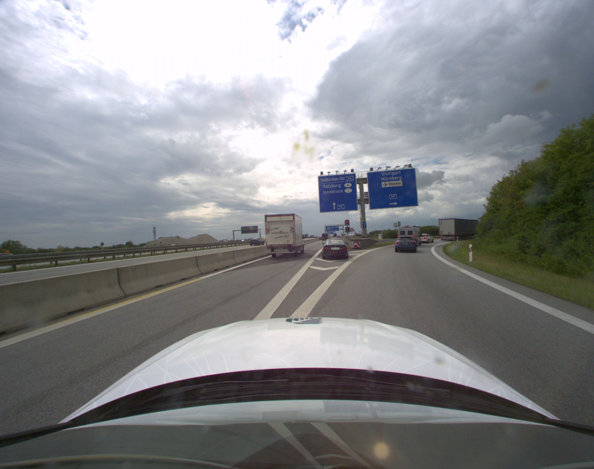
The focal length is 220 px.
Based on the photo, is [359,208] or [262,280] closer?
[262,280]

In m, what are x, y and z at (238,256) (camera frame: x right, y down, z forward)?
(-3.84, 1.39, 13.63)

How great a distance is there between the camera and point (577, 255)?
934cm

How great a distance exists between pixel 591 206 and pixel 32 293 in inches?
681

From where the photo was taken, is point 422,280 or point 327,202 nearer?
point 422,280

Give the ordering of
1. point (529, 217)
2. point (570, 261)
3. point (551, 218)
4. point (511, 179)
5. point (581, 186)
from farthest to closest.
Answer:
point (511, 179), point (529, 217), point (551, 218), point (581, 186), point (570, 261)

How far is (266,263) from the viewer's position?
516 inches

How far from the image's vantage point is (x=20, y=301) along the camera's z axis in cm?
413

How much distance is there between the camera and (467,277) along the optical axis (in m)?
7.64

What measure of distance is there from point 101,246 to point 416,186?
60084mm

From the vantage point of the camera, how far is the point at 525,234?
12968 millimetres

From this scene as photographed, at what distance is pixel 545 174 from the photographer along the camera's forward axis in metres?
12.0

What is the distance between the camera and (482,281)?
22.7ft

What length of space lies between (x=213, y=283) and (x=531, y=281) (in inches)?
384

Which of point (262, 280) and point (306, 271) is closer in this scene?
point (262, 280)

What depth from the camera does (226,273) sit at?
978 cm

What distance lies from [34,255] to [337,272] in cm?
1883

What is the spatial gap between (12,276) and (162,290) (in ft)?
35.6

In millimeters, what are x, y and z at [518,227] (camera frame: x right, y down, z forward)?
(15954, -443, 16345)

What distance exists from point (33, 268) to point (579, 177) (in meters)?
28.8

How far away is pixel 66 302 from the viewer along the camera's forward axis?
4.78m

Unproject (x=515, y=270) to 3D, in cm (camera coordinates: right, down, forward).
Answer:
(752, 128, 779)

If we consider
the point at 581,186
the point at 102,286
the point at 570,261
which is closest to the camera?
the point at 102,286
